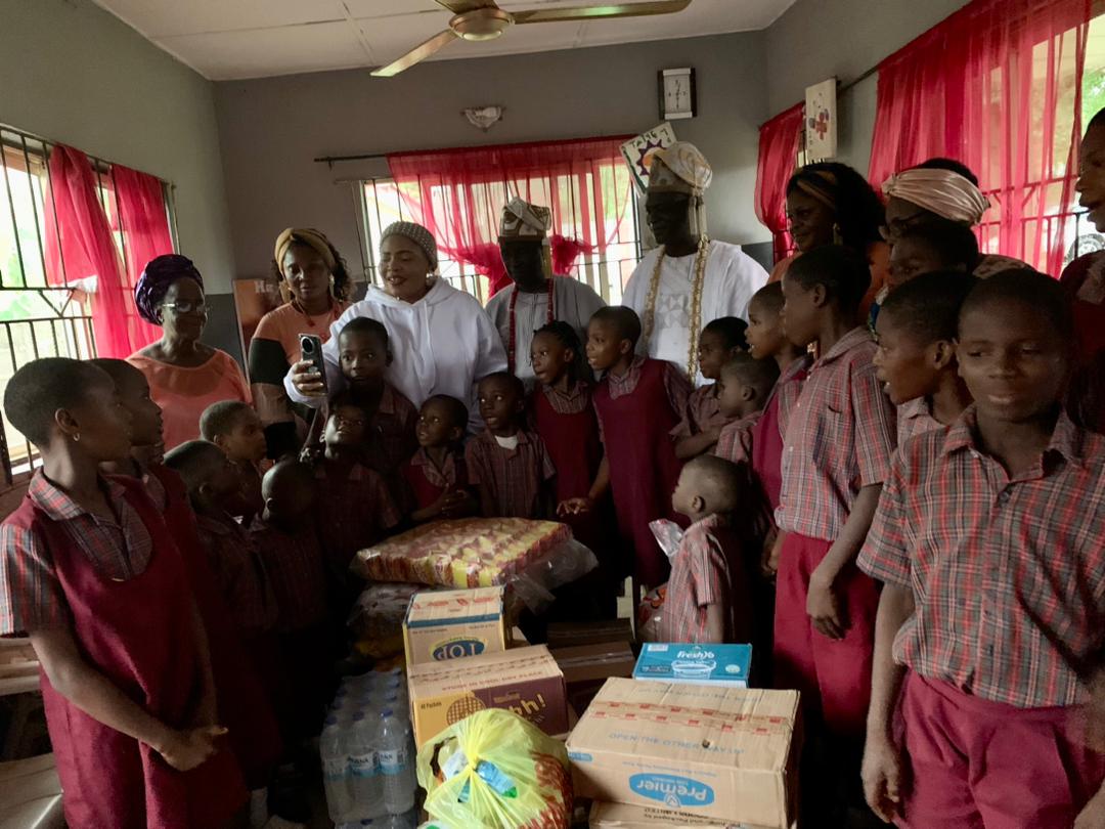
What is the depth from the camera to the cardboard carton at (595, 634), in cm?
247.1
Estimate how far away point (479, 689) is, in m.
1.627
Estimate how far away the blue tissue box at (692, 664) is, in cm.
165.4
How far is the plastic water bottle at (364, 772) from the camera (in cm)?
186.6
